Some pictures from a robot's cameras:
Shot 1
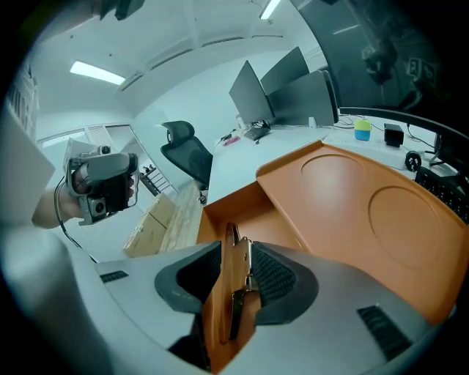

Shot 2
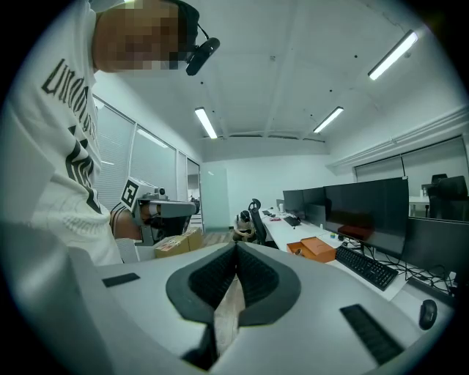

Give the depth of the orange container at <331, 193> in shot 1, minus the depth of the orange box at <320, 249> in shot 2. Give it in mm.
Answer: -459 mm
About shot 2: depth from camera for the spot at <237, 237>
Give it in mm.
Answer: 2211 mm
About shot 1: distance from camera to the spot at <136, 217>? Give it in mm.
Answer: 1517 mm
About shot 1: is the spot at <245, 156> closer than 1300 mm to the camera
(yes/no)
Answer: Yes
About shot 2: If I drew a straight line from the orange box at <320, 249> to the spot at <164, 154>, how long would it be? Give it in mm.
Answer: 2662 mm
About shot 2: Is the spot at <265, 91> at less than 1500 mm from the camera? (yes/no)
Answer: No
